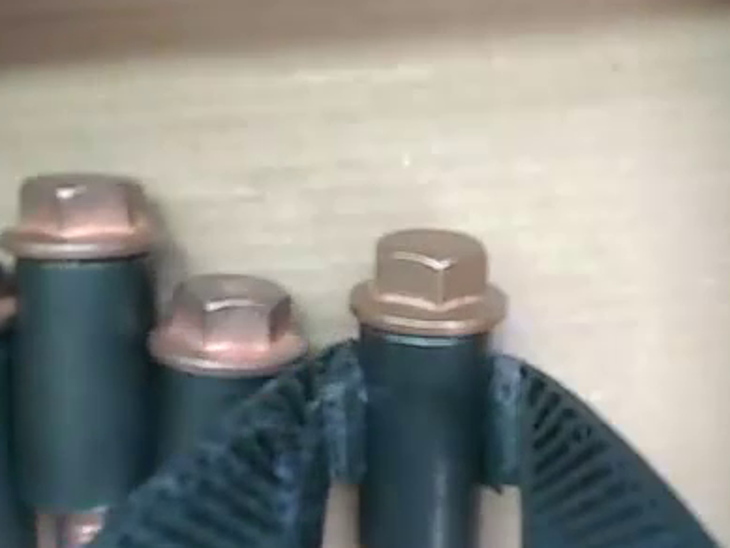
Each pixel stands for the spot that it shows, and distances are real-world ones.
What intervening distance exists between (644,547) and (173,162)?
8.4cm

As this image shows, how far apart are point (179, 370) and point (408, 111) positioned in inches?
1.91

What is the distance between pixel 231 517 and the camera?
9.5 centimetres

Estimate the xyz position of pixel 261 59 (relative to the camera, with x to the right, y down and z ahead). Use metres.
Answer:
(-0.015, -0.032, 0.125)

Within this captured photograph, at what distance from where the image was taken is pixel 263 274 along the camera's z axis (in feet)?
0.426

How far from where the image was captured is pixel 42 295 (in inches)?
4.47

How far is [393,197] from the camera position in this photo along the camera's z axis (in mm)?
126

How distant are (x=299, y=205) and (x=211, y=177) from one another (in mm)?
14

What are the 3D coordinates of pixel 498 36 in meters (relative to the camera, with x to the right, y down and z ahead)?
(0.019, -0.035, 0.121)

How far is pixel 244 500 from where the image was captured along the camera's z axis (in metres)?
0.097

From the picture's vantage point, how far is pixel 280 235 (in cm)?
12.9

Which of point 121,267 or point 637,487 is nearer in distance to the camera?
point 637,487

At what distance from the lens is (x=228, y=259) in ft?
0.427

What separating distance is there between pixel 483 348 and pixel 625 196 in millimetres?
33

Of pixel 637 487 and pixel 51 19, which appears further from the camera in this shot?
pixel 51 19

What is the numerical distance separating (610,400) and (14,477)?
8.5cm

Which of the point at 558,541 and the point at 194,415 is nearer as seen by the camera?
the point at 558,541

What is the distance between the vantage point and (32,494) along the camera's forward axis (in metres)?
0.120

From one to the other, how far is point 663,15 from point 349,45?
46mm

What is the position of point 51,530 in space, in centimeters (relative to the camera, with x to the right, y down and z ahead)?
(-4.4, 3.6, 12.7)

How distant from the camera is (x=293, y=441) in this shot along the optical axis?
0.346ft
